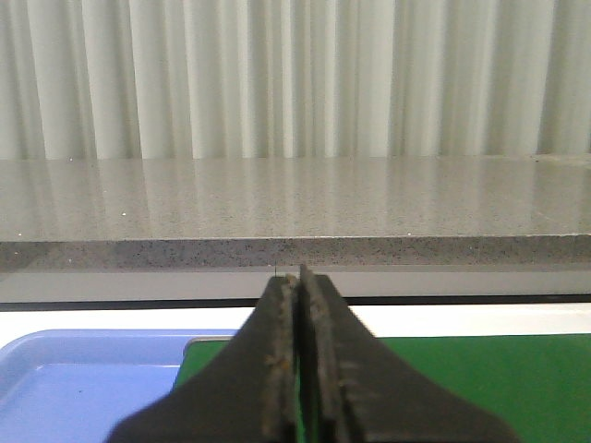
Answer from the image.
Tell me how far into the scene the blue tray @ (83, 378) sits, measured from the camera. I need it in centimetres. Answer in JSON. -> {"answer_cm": 45}
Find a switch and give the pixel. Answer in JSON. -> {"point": null}
